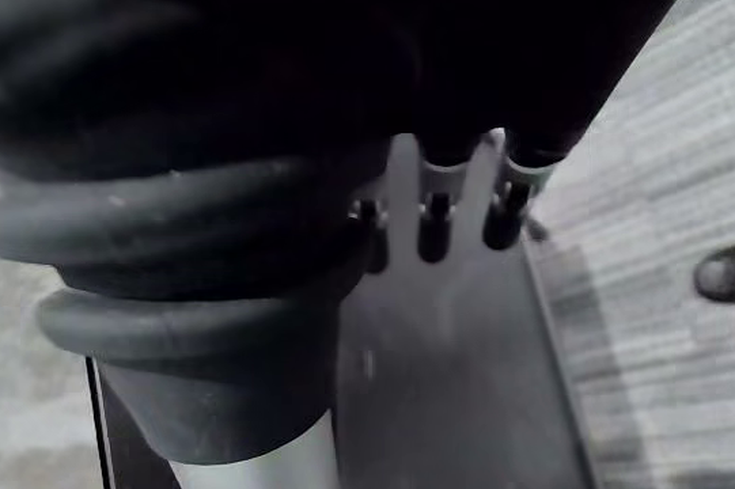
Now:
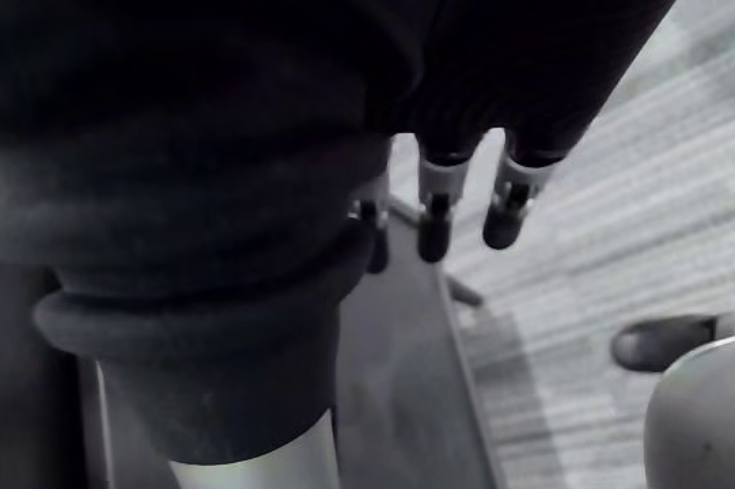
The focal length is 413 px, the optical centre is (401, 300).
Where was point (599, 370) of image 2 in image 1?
[678, 302]
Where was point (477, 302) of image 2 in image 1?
[541, 236]
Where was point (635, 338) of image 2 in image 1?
[721, 266]
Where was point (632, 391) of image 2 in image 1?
[713, 323]
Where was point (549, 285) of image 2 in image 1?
[622, 214]
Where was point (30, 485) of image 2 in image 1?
hidden
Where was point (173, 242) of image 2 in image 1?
on the gripper
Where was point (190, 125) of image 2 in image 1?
on the gripper
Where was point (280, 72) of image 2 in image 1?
on the gripper
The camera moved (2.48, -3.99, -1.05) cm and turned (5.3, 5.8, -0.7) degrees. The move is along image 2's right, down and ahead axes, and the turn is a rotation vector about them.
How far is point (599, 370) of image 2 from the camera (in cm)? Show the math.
In image 1: (678, 302)
Lens distortion: small
Without the rotation = (678, 302) rotated by (-5.3, -5.8, 0.7) degrees = (622, 342)
Disparity in y = 342 - 370 = -28 px
Pixels from centre = 342 - 300 = 42 px
Depth = (focal length × move down - pixels from centre × move ahead) / disparity = (413 × (-3.99) - 42 × (-1.05)) / (-28) = (-1647.87 - (-44.1)) / (-28) = -1603.77 / (-28) = 57.3 cm
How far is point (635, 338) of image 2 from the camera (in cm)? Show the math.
In image 1: (721, 266)
Lens distortion: small
Without the rotation = (721, 266) rotated by (-5.3, -5.8, 0.7) degrees = (658, 309)
Disparity in y = 309 - 338 = -29 px
Pixels from centre = 309 - 300 = 9 px
Depth = (focal length × move down - pixels from centre × move ahead) / disparity = (413 × (-3.99) - 9 × (-1.05)) / (-29) = (-1647.87 - (-9.45)) / (-29) = -1638.42 / (-29) = 56.5 cm
